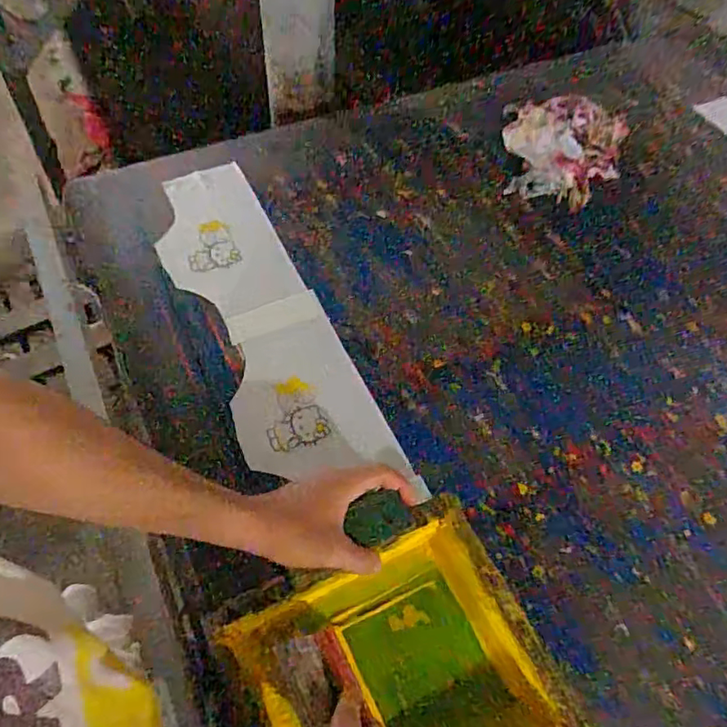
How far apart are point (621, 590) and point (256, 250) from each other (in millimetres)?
587

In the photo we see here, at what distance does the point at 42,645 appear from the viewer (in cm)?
31.6

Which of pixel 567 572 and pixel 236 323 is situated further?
pixel 236 323

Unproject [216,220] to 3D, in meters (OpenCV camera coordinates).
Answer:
(-0.202, -0.197, 0.781)

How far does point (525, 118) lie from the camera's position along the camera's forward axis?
2.984ft

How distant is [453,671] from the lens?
19.95 inches

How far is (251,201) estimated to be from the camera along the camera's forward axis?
807mm

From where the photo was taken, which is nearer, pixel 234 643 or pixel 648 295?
pixel 234 643

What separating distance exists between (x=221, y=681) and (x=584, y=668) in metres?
0.326

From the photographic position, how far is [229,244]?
0.764 metres

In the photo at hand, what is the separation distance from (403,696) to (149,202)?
670 mm

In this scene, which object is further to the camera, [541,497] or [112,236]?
[112,236]

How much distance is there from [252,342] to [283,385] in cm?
7.6

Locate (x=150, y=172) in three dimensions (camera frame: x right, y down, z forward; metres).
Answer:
(-0.305, -0.273, 0.815)

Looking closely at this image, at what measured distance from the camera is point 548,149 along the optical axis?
2.820 ft

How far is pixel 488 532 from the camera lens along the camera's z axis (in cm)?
56.8

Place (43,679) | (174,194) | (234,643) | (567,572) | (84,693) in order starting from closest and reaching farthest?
(43,679) → (84,693) → (234,643) → (567,572) → (174,194)

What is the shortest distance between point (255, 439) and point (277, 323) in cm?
16.6

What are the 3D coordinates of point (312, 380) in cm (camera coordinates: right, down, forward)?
(-5.9, 1.9, 66.0)

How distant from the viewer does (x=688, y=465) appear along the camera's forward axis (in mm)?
640

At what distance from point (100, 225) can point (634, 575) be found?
0.754m

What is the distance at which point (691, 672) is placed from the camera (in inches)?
20.76

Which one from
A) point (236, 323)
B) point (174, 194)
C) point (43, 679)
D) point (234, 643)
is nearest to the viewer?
point (43, 679)
